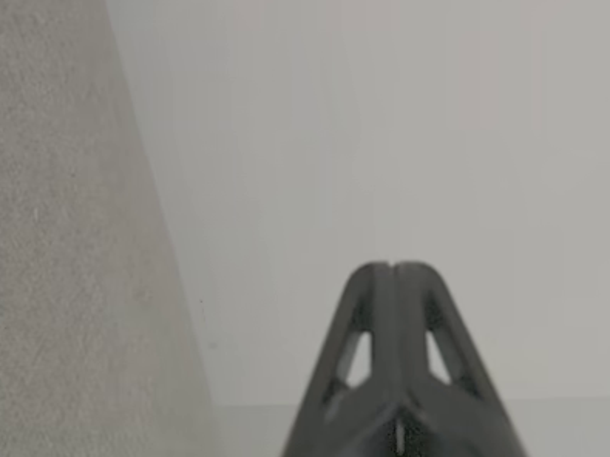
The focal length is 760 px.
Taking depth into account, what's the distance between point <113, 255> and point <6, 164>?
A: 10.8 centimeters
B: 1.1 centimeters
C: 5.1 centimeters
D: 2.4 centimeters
A
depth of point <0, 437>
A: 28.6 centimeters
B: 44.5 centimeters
A
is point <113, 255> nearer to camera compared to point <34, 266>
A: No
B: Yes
A
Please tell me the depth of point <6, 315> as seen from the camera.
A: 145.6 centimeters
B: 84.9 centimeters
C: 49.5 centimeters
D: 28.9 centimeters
D
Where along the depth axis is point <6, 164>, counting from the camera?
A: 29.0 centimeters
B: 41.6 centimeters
A
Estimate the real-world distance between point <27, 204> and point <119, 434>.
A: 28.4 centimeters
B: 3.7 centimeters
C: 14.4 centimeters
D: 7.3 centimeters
C
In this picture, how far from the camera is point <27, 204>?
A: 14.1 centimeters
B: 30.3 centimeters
B
